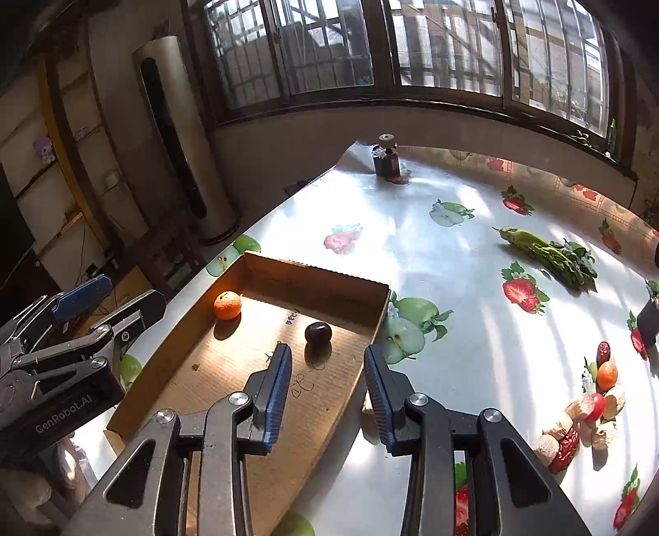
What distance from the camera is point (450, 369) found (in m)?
0.213

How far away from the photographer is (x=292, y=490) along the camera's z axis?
15.6 centimetres

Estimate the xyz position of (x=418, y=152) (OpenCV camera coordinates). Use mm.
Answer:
(222, -317, 518)

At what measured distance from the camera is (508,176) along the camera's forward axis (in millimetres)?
408

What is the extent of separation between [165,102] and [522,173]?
188.5 cm

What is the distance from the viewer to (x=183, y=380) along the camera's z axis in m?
0.243

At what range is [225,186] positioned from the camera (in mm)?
1928

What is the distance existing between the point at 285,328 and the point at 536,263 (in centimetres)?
37.1

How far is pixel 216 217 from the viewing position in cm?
179.2

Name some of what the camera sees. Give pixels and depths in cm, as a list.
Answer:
- cardboard tray [317,270]: 28.6 cm

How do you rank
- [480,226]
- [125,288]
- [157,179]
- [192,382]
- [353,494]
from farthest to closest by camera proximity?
[157,179], [125,288], [480,226], [192,382], [353,494]

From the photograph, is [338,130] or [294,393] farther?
[338,130]

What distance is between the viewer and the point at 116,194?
1248 mm

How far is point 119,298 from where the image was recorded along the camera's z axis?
1228 millimetres

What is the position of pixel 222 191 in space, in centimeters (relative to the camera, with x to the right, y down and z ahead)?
(-80.7, -72.8, 176.8)

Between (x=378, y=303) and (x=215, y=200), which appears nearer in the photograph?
(x=378, y=303)

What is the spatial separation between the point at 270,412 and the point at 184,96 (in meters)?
1.956

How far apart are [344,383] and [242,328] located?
0.137m
